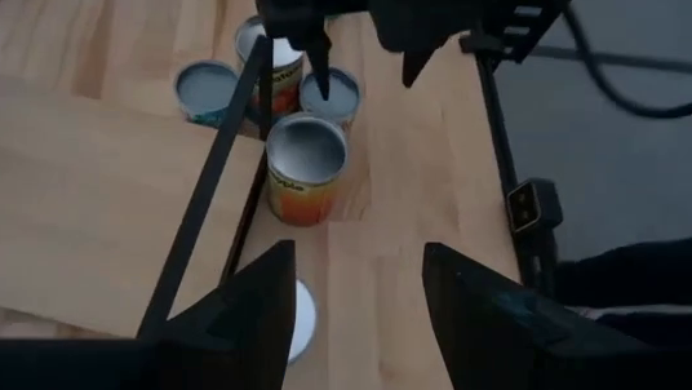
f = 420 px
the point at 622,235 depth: 1501 mm
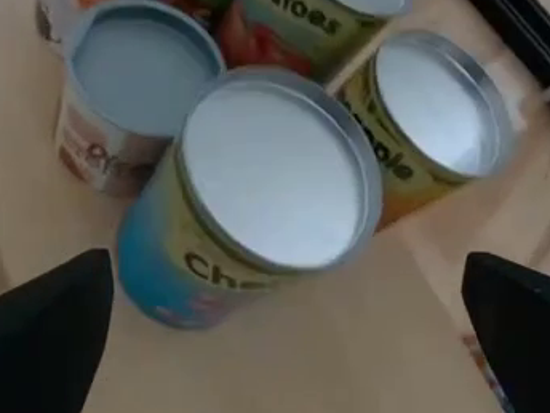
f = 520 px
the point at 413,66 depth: 203 mm
